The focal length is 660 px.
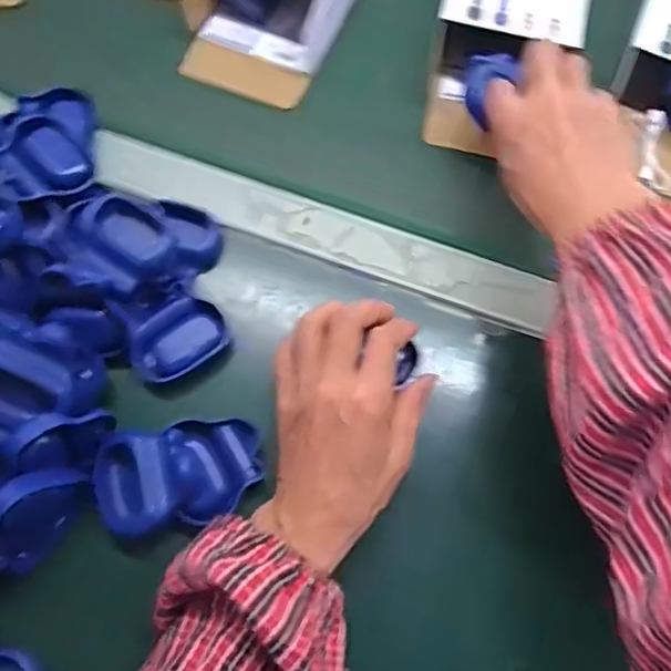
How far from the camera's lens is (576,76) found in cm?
40.4

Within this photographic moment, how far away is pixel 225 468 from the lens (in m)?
0.396

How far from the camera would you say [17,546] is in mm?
365

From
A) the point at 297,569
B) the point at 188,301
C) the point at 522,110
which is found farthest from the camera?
the point at 188,301

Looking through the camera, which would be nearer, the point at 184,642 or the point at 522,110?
the point at 184,642

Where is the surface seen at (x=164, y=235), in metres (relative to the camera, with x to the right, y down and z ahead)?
(-0.105, -0.061, 0.407)

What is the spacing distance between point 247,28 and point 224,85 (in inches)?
1.86

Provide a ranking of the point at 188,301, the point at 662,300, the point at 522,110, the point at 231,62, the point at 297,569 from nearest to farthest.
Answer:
the point at 662,300, the point at 297,569, the point at 522,110, the point at 188,301, the point at 231,62

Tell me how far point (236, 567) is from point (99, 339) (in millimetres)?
168

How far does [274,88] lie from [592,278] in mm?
295

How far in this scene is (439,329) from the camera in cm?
44.0

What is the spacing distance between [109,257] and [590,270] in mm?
276

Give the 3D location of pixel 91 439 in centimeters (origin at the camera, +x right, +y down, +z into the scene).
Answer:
(-14.4, 6.1, 39.2)

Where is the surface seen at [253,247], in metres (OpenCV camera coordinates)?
(-0.056, -0.060, 0.451)

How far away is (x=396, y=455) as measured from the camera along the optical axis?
1.223 feet

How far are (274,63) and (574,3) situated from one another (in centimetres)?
22.0

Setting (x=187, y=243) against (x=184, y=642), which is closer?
(x=184, y=642)

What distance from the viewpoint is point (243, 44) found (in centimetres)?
50.4

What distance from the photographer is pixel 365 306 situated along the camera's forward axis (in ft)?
1.295

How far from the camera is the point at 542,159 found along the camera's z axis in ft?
1.204

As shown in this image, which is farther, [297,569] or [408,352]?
[408,352]

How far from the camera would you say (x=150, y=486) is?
37.9 centimetres

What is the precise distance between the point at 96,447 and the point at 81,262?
0.113m
